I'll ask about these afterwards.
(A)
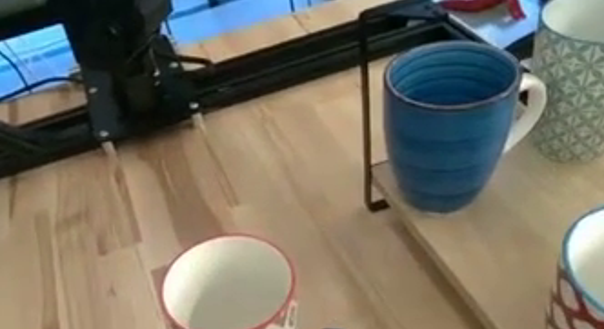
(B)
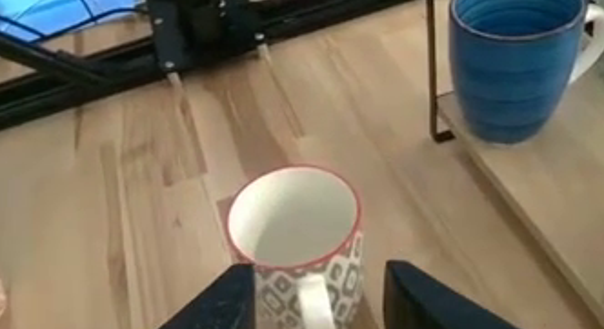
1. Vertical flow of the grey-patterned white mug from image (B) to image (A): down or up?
down
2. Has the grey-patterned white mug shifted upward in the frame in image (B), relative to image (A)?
yes
